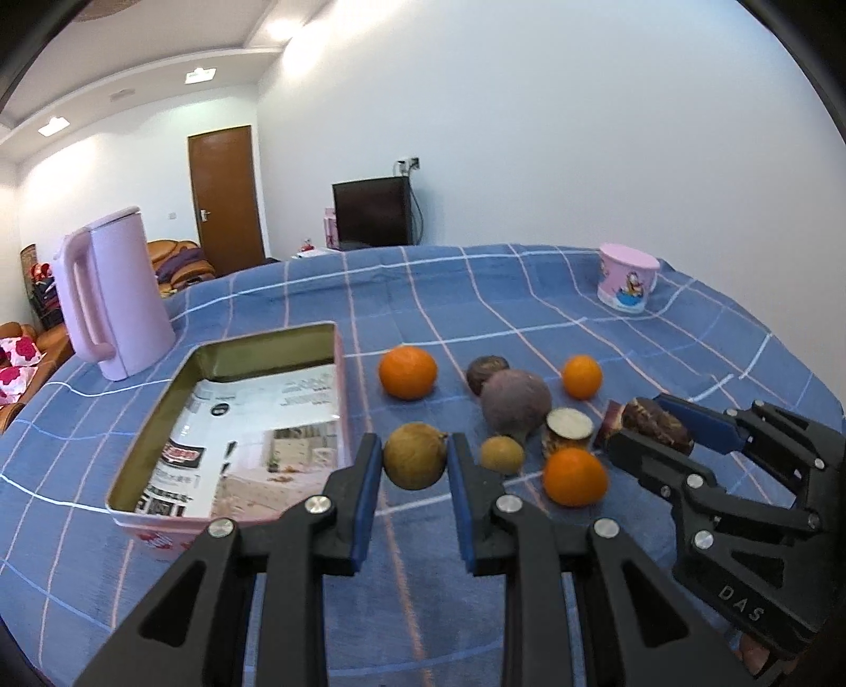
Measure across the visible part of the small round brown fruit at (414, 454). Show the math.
Actual size: about 2.5 cm
Edge pixels: (414, 423), (414, 490)
Apparent size = 490 - 423 = 67 px
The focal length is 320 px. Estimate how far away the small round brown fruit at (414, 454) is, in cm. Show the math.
Depth = focal length * actual size / apparent size = 320 * 2.5 / 67 = 11.9 cm
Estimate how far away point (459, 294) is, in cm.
44.2
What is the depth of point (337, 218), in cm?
201.5
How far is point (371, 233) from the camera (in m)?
1.817
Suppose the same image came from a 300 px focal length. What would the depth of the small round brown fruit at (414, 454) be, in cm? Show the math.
Depth = focal length * actual size / apparent size = 300 * 2.5 / 67 = 11.2 cm
